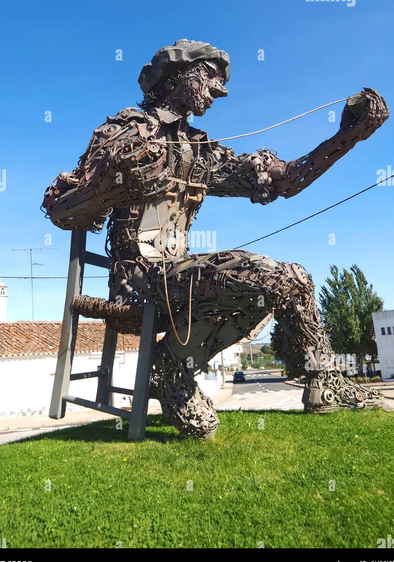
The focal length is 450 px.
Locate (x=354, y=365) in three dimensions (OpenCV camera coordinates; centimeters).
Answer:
(1255, 672, 3600)

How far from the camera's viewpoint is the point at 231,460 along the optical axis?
4455 mm

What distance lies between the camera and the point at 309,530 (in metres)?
2.96

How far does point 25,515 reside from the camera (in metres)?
3.48

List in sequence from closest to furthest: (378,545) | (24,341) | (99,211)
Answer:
(378,545), (99,211), (24,341)

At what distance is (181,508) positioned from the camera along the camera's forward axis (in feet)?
11.4

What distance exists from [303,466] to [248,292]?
1696mm

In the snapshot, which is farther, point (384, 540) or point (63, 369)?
point (63, 369)

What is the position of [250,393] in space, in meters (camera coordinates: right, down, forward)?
(2.77, 5.83, 23.48)

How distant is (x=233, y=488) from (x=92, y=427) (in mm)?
3782

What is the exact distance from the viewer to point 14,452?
220 inches

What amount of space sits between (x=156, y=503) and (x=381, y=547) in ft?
5.46

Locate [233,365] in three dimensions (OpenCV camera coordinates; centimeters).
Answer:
(576, 1341, 7154)

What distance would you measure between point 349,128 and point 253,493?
165 inches

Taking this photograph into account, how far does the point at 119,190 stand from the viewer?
504cm

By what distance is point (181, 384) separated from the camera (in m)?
5.17

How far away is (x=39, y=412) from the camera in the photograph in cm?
1708

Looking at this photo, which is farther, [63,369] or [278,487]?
[63,369]

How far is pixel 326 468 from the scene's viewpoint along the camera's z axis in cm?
403

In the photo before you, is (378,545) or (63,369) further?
(63,369)

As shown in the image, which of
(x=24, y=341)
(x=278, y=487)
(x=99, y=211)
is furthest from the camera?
(x=24, y=341)

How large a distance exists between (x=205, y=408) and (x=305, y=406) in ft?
5.98

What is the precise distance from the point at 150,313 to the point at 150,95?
3.08 meters
